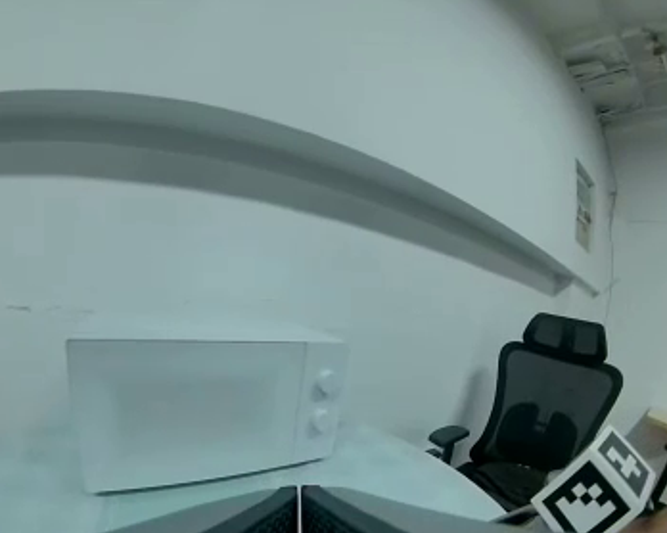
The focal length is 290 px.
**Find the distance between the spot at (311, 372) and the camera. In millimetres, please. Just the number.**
465

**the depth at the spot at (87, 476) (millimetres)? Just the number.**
244

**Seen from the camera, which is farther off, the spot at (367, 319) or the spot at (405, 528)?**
spot at (367, 319)

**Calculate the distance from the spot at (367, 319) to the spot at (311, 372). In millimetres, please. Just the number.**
536

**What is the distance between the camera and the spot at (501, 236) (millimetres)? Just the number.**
1303

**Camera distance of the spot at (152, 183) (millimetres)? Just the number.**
682

